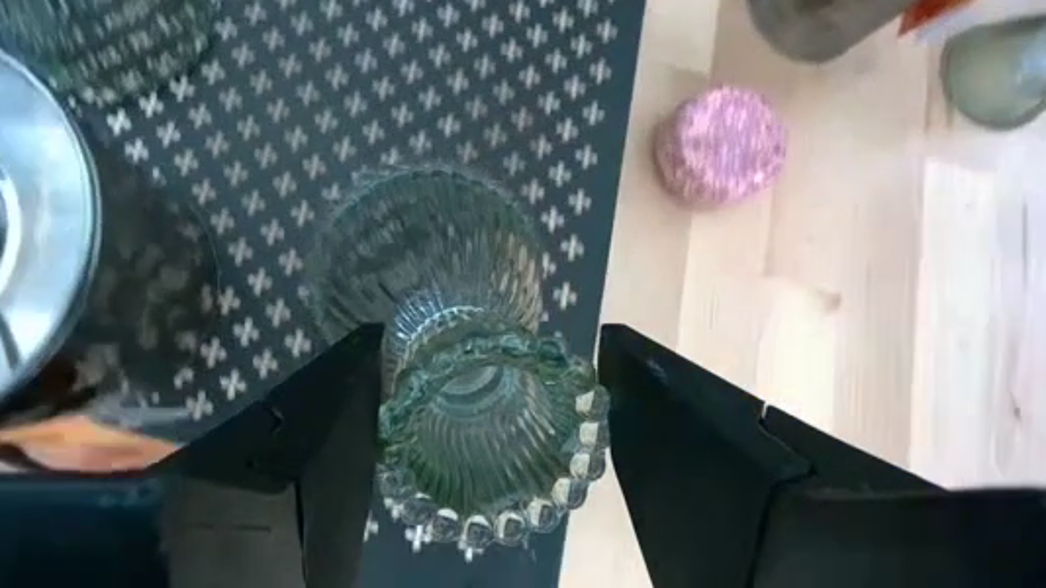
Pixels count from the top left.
The physical width of the purple-speckled holder located at x=723, y=138 comes out to 2.6 inches.
The distance from the camera to the purple-speckled holder located at x=723, y=138 is 13.0 inches.
